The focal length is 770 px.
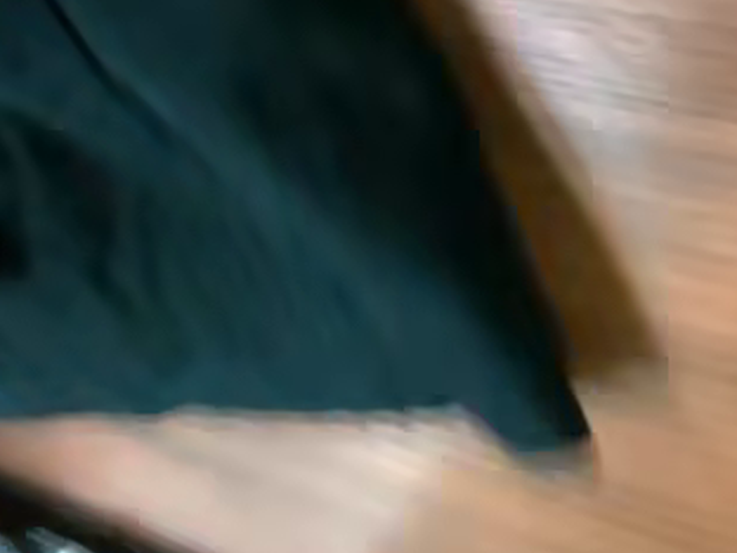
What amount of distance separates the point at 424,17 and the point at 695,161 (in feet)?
0.147

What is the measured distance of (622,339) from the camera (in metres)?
0.129

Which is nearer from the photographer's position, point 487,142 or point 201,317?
point 487,142

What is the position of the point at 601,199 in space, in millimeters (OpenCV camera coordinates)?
(36, -12, 116)

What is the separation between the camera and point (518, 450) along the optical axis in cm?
15.4

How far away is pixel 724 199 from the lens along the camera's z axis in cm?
10.4

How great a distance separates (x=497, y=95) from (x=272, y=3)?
3.7cm

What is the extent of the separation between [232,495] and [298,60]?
6.94 inches

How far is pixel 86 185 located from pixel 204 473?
11.6 centimetres

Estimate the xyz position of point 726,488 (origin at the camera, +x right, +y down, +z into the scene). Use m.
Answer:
(0.069, 0.041, 0.137)

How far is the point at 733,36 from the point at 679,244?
0.033 metres

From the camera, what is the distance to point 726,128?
98mm

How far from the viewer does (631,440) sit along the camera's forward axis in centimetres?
14.3

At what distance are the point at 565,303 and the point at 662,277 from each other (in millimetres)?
20

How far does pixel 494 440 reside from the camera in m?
0.160

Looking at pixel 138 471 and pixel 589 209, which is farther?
pixel 138 471

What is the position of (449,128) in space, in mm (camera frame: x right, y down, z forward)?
(13, -23, 123)

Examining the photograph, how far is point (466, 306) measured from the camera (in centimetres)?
13.3

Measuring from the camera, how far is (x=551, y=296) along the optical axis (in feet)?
0.437

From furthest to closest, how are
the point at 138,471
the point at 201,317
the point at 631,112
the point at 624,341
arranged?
the point at 138,471
the point at 201,317
the point at 624,341
the point at 631,112

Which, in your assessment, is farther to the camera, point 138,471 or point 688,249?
point 138,471

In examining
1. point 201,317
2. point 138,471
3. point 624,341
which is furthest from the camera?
point 138,471

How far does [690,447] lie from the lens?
13.6 centimetres
